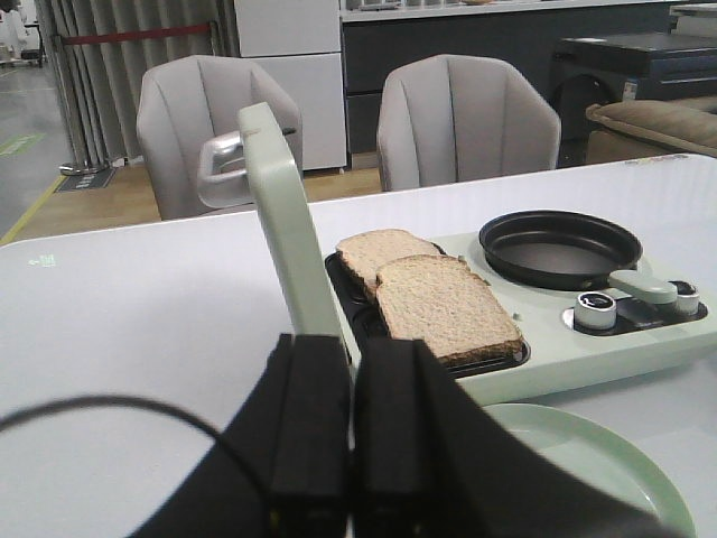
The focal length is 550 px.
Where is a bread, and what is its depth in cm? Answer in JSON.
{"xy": [434, 302], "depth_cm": 48.9}
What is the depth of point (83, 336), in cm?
60.9
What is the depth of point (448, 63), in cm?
145.9
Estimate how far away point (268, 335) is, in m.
0.59
